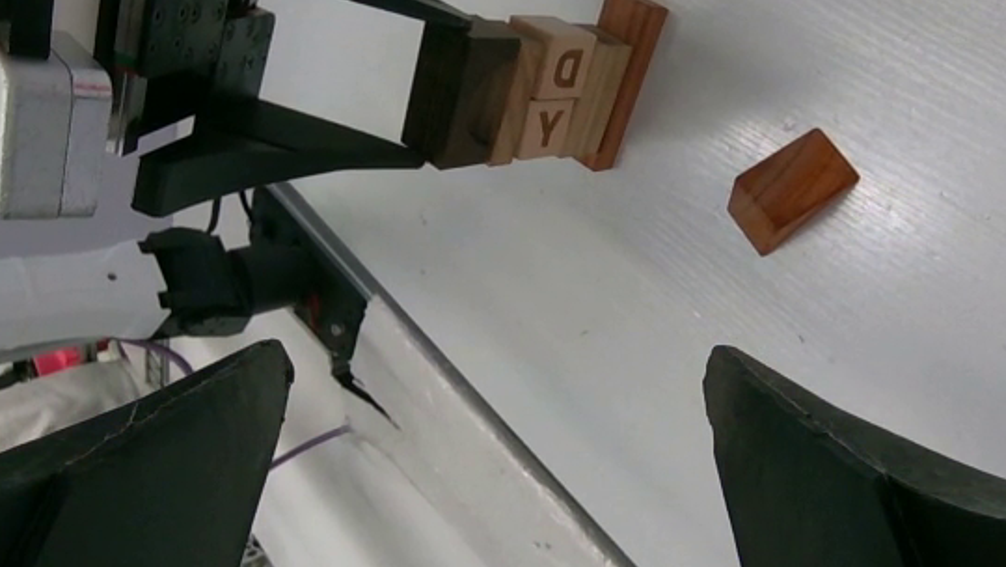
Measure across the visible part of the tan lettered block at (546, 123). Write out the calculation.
True span ≈ 2.9 cm
Endpoints: (537, 158), (553, 100)
Apparent span = sqrt((553 - 537)^2 + (158 - 100)^2) = 60 px
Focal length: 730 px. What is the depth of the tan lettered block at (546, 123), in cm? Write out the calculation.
Depth = focal length * true span / apparent span = 730 * 2.9 / 60 = 35.3 cm
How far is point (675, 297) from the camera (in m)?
0.388
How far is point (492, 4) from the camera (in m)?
0.443
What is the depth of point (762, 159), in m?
0.337
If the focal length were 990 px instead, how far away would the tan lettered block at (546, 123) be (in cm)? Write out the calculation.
Depth = focal length * true span / apparent span = 990 * 2.9 / 60 = 47.9 cm
